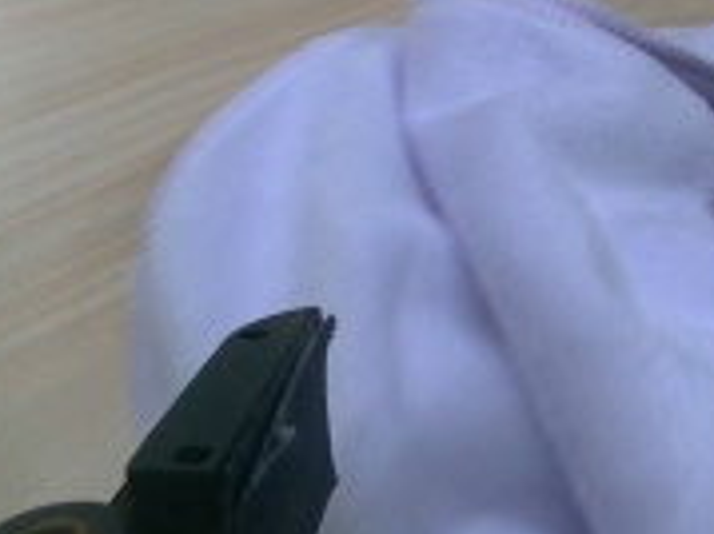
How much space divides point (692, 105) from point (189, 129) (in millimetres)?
120

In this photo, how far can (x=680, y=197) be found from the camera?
18.8 cm

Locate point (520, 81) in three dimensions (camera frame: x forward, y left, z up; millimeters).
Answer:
(177, -34, 38)

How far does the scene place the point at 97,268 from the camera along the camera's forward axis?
187mm

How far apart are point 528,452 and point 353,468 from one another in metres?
0.028

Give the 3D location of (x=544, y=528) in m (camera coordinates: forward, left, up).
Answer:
(0.120, -0.027, -0.038)

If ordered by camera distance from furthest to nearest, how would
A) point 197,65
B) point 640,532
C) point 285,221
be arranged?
point 197,65
point 285,221
point 640,532

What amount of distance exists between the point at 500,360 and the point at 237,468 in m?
0.080

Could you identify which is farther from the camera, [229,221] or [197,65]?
[197,65]

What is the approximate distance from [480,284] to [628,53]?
71mm

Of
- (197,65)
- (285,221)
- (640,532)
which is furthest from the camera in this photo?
(197,65)

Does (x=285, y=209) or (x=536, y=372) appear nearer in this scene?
(x=536, y=372)

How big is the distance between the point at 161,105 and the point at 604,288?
0.424 feet

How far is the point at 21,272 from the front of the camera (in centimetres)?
18.3

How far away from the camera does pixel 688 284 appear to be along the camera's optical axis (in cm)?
17.2

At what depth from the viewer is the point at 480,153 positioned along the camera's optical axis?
0.166m

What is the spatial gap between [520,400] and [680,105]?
0.292ft

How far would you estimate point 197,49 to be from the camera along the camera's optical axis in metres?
0.241

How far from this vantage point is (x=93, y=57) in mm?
230

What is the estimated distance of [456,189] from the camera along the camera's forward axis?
16.5 cm

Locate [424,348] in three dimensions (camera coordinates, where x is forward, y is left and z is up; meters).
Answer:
(0.145, -0.012, -0.014)

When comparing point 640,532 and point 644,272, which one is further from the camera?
point 644,272

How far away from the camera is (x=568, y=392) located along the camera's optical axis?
12.7 cm
